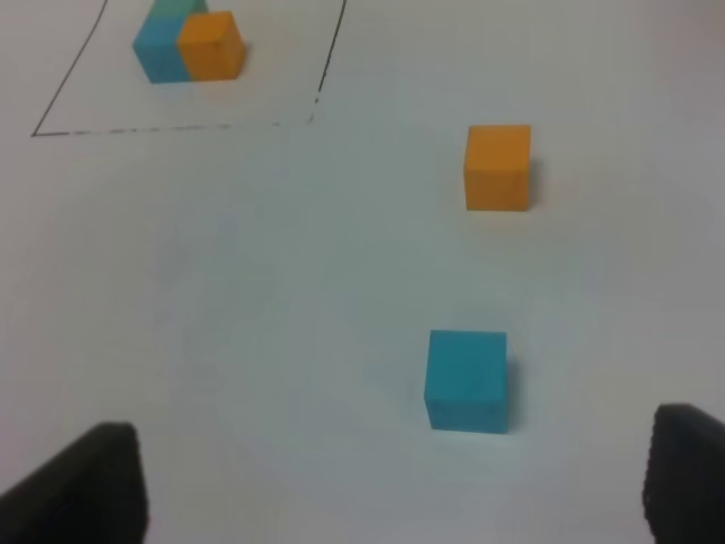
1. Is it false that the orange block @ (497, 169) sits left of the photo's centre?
yes
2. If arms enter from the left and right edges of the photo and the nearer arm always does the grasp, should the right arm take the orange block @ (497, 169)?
yes
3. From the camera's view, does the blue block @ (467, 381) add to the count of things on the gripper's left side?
no
